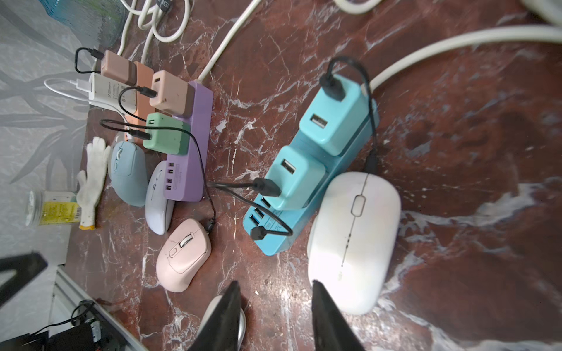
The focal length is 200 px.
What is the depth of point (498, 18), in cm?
14.7
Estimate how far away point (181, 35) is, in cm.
36.1
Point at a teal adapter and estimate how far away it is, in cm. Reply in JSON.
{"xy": [332, 118], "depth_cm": 12.6}
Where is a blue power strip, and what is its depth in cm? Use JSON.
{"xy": [274, 244], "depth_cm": 18.7}
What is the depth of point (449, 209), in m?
0.150
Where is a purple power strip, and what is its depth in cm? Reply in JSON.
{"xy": [184, 177], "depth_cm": 26.7}
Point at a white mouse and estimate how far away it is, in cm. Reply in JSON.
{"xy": [352, 238], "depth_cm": 15.0}
